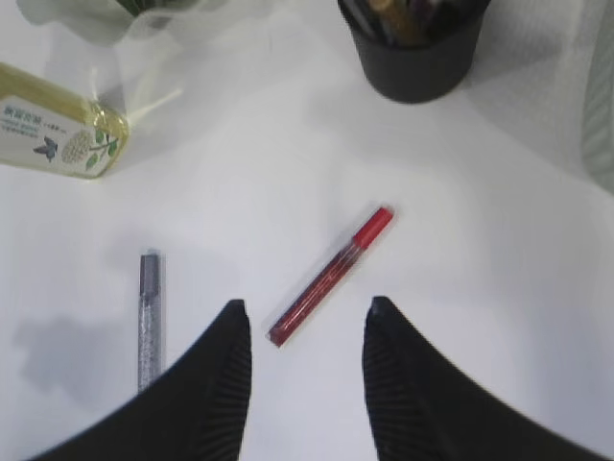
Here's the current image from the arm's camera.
To line the bottle @ <58, 134> up horizontally with the red glue stick @ <331, 277> in the image, which way should it not slide, left or right? -> left
Reading this photo right to left, which comes first, the bottle @ <58, 134> or the red glue stick @ <331, 277>? -> the red glue stick
